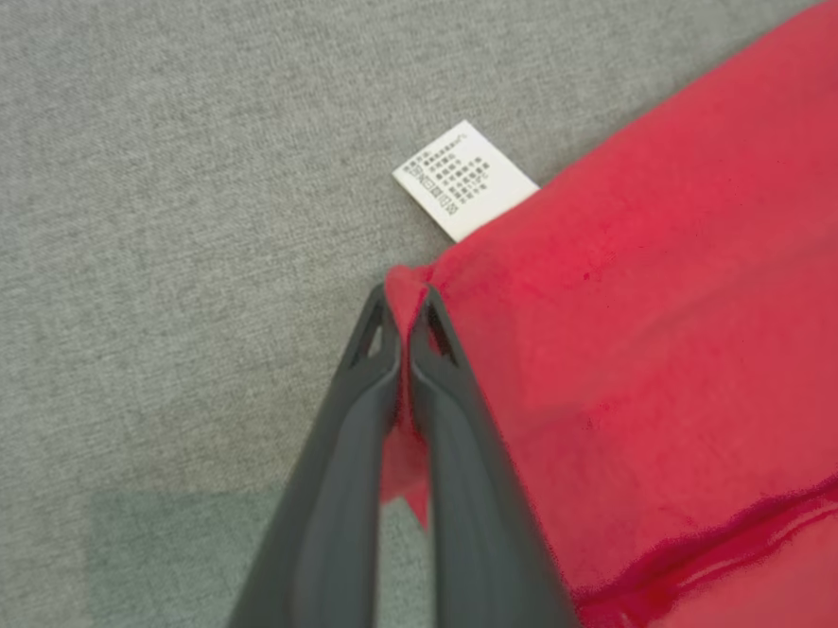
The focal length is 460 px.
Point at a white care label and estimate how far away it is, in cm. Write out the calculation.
Position in the image: (461, 180)
Edge pixels: (429, 144), (497, 215)
Apparent span = √((497 − 429)² + (215 − 144)²) = 98 px
Real span ≈ 2.7 cm
Distance from the camera = focal length × real span / apparent span = 460 × 2.7 / 98 = 12.7 cm
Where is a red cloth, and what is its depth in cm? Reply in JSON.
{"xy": [721, 307], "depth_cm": 13.3}
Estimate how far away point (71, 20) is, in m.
0.133
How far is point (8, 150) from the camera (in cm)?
12.8
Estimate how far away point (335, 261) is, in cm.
12.8
